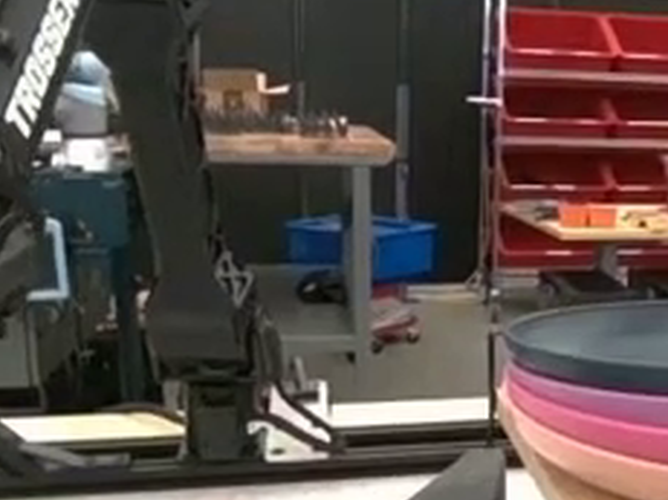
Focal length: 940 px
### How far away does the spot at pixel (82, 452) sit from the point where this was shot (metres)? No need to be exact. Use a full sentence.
From the viewpoint of this photo, the spot at pixel (82, 452) is 0.78m away.

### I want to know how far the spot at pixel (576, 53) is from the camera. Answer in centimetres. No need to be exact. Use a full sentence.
The z-distance from the camera to the spot at pixel (576, 53) is 362cm.

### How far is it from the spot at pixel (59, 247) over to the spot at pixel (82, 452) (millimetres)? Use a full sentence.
The Euclidean distance from the spot at pixel (59, 247) to the spot at pixel (82, 452) measures 1843mm.

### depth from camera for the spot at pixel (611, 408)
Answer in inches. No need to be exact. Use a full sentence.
The spot at pixel (611, 408) appears at a camera distance of 13in.

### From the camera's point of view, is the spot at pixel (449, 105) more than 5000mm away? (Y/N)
N

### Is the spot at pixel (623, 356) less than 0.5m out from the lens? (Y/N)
Y

